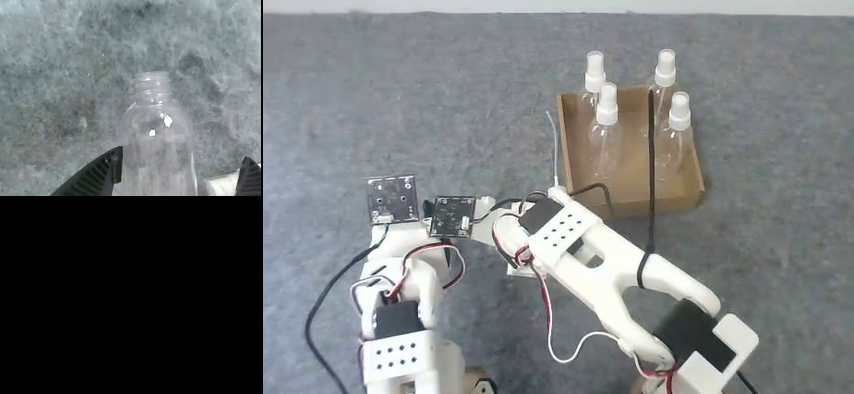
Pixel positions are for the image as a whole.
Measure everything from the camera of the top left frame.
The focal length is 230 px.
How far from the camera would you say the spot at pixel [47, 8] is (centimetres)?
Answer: approximately 13.2 cm
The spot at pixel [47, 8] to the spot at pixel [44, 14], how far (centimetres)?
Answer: approximately 0.4 cm
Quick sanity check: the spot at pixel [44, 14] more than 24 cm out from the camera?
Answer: no
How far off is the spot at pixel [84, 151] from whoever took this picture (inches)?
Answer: approximately 6.1 in
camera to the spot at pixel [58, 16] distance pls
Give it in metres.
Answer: approximately 0.133 m
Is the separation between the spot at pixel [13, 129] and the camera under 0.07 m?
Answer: no
